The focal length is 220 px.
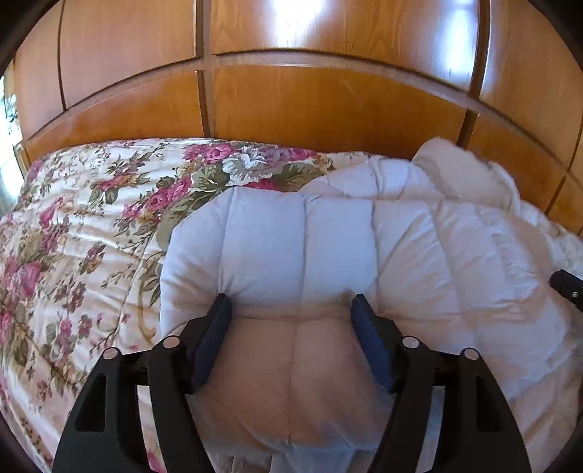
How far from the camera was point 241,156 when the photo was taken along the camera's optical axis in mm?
243

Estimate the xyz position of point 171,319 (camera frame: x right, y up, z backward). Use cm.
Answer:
(-5.9, -3.8, -9.5)

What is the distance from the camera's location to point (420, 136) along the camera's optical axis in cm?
26.8

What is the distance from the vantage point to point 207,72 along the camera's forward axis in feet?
0.766

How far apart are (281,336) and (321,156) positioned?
0.210 metres

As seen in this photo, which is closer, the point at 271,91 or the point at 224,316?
the point at 224,316

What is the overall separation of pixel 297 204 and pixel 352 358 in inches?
3.51

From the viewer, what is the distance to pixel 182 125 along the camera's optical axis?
0.960 feet

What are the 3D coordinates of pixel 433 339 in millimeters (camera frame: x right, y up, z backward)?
(70, -48, -88)

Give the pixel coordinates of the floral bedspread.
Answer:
(73, 226)

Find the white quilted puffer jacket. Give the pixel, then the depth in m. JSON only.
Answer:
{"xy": [302, 237], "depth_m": 0.122}

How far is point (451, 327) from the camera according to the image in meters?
0.088

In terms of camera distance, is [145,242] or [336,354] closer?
[336,354]

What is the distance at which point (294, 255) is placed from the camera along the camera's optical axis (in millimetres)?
118

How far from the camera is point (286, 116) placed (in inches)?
10.99

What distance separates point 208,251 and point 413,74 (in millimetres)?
327

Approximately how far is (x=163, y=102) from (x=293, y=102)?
0.208m

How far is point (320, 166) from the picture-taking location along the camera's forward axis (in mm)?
236

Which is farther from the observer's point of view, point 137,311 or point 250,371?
point 137,311
